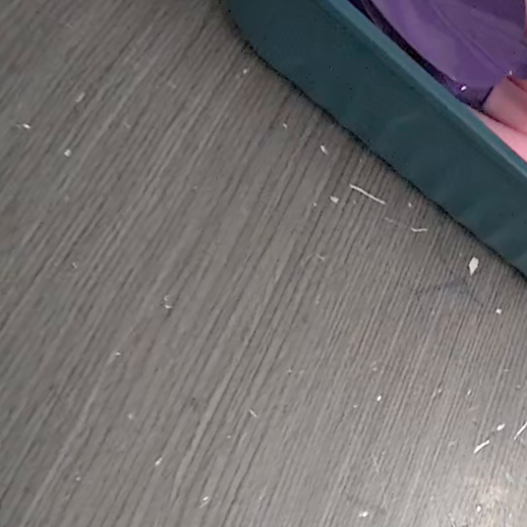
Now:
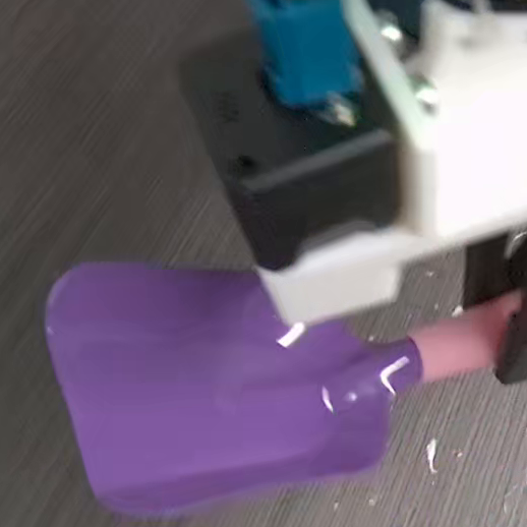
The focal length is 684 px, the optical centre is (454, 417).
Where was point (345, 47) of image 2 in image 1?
moved
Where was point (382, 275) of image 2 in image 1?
moved
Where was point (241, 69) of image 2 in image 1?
moved
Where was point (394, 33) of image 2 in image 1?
moved
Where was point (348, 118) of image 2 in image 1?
moved
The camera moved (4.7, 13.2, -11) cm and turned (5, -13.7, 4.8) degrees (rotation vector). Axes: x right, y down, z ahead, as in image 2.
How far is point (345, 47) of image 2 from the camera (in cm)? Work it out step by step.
Same point in image 1: it moved, so can't triangulate
Depth ≈ 11.5 cm
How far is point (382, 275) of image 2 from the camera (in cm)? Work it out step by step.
Same point in image 1: it moved, so can't triangulate
Depth ≈ 14.1 cm
